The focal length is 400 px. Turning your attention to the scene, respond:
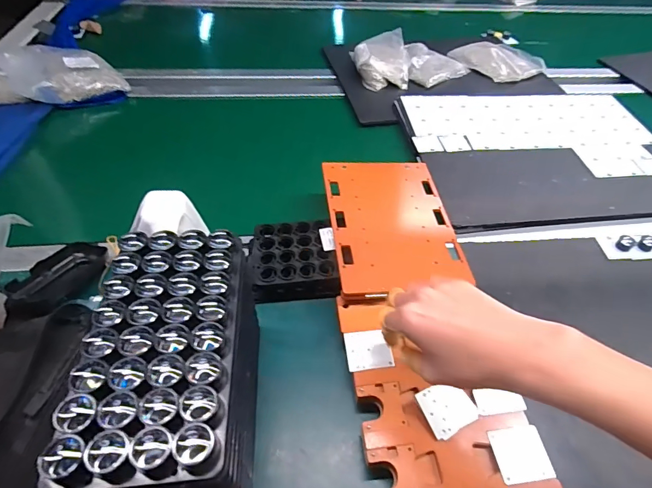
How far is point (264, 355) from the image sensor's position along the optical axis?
1.479 feet

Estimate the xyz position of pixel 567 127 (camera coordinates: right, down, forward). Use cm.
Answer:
(46.5, -22.4, 74.6)

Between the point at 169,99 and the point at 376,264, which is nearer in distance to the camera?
the point at 376,264

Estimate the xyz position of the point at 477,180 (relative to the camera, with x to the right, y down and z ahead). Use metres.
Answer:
(0.246, -0.102, 0.635)

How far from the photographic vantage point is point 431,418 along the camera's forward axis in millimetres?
361

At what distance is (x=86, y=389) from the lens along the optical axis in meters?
0.253

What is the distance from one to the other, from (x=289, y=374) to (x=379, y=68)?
66.3cm

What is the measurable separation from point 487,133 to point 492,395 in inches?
20.11

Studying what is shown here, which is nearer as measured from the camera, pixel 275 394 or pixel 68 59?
pixel 275 394

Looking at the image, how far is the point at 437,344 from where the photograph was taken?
0.282m

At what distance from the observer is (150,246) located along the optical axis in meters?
0.335

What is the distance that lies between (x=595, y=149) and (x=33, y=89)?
1.007 meters

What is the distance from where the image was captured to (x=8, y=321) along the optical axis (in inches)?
17.54

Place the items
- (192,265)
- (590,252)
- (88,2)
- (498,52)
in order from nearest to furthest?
(192,265)
(590,252)
(498,52)
(88,2)

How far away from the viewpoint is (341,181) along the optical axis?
22.22 inches

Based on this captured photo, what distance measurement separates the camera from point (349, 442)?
15.49 inches

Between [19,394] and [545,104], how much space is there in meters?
0.939

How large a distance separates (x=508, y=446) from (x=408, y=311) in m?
0.175

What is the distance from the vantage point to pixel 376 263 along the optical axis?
0.470 metres

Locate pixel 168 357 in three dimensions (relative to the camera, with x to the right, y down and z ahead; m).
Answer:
(-0.105, 0.076, 0.270)

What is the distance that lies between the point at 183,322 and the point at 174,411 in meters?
0.064

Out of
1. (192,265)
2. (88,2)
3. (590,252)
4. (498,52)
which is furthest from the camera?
(88,2)

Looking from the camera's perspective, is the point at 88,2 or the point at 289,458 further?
the point at 88,2
